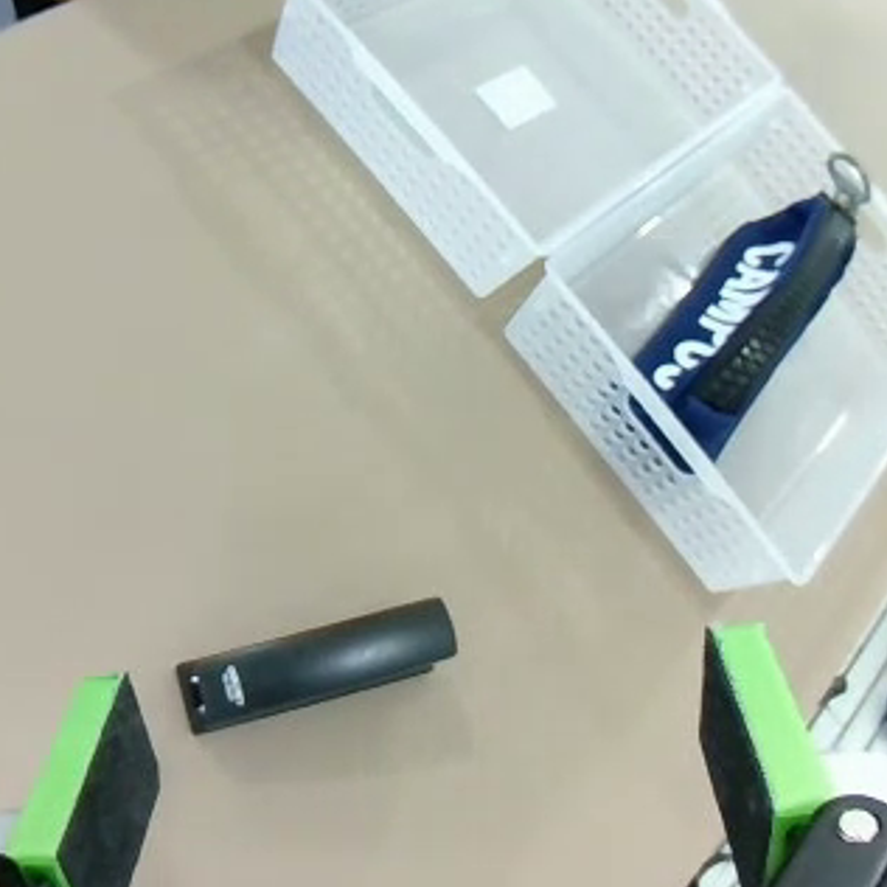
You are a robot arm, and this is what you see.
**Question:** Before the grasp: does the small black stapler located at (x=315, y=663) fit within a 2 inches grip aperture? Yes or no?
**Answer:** Yes.

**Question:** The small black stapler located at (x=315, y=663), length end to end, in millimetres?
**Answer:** 120 millimetres.

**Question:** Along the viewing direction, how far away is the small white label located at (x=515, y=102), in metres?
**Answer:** 0.638 metres.

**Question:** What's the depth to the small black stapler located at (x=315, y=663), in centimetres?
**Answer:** 41.6 centimetres.

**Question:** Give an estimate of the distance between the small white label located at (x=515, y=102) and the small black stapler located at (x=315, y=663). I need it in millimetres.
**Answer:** 395 millimetres.

